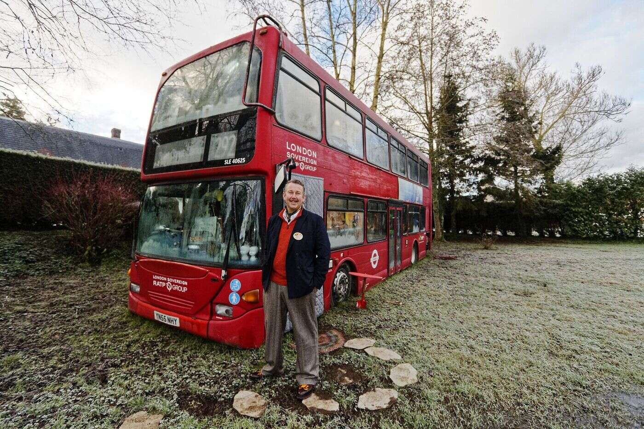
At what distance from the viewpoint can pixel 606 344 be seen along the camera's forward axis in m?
3.65

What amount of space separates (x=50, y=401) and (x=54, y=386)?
0.25 metres

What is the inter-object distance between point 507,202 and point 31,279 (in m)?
23.7

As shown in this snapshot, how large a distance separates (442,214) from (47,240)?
20.9 metres

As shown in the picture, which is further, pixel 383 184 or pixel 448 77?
pixel 448 77

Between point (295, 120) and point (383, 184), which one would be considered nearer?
point (295, 120)

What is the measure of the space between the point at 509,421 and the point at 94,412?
351 cm

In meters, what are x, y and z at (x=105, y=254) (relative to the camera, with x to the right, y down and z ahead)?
(-6.07, 1.11, 7.55)

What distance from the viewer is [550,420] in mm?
2289

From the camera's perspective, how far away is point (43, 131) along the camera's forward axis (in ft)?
17.3

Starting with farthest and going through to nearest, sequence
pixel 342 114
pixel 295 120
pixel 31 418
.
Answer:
pixel 342 114 > pixel 295 120 > pixel 31 418

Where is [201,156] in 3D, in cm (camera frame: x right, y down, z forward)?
(-152, -73, 340)

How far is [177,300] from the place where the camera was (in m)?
3.32

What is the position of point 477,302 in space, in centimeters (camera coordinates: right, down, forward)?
(312, 177, 543)

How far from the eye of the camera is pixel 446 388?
2691mm

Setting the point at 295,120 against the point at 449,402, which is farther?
the point at 295,120

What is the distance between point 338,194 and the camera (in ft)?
15.4

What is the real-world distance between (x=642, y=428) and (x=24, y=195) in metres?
13.0

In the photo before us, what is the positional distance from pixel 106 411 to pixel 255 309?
4.77 feet

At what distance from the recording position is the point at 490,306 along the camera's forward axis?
204 inches

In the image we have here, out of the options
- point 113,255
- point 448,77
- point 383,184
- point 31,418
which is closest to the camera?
point 31,418

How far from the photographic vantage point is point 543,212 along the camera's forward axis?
61.7ft

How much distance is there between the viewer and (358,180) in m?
5.32
